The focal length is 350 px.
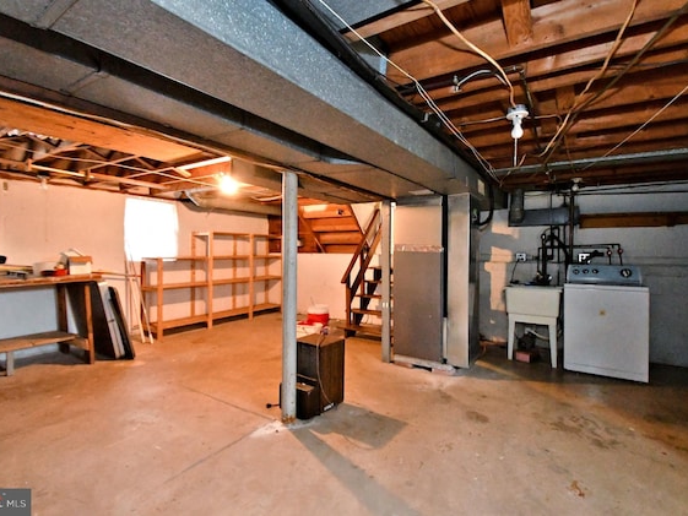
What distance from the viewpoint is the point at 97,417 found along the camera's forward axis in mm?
2491

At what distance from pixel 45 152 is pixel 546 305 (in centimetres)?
490

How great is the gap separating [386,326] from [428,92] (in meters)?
2.51

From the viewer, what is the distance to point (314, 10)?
115 cm

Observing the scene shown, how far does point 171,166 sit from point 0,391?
2.43 meters

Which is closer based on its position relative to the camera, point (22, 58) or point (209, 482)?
point (22, 58)

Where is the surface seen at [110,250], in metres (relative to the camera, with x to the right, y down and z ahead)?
(-3.10, -0.10, 4.59)

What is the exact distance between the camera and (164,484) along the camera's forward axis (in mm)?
1801

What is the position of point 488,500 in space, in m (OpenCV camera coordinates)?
(0.71, 1.20, 1.73)

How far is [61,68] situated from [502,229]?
4.65 m

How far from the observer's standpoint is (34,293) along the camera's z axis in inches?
154

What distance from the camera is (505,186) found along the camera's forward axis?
4.36m

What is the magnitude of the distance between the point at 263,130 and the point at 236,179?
3.09ft

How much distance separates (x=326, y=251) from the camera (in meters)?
6.42

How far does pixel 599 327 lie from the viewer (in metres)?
3.40

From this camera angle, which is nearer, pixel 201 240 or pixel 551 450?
pixel 551 450

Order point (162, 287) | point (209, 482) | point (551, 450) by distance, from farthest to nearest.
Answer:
point (162, 287), point (551, 450), point (209, 482)

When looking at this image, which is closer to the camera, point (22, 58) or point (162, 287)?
point (22, 58)

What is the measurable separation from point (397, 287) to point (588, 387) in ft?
6.28

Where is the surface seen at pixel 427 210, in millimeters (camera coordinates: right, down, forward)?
(863, -498, 3635)

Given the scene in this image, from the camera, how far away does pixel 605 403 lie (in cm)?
283

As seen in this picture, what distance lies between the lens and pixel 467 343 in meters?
3.51

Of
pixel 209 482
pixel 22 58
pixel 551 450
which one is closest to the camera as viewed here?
pixel 22 58
